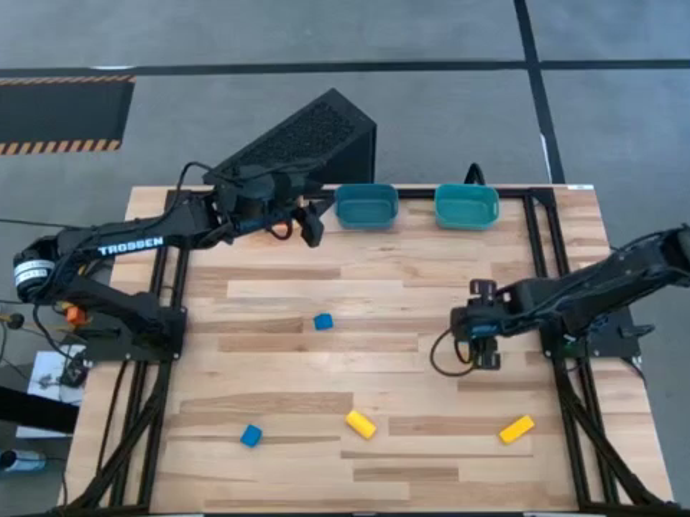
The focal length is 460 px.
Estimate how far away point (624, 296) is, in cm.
80.6
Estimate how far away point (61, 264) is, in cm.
65.6
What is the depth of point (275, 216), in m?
0.794
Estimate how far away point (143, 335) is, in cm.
91.8
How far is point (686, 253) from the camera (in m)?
0.691
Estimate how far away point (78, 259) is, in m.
0.661
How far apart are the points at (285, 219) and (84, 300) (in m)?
0.363
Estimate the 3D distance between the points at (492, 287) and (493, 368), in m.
0.160
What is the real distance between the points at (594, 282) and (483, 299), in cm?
25.5
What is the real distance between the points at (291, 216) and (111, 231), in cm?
28.6
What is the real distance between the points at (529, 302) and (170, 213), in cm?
59.5
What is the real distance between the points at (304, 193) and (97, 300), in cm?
40.9
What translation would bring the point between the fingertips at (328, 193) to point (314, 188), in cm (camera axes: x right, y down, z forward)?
-2.8, -0.8, -0.2
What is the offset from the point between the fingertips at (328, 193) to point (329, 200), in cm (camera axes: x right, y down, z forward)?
0.4, 1.7, -2.4
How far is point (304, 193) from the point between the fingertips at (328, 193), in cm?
4.7
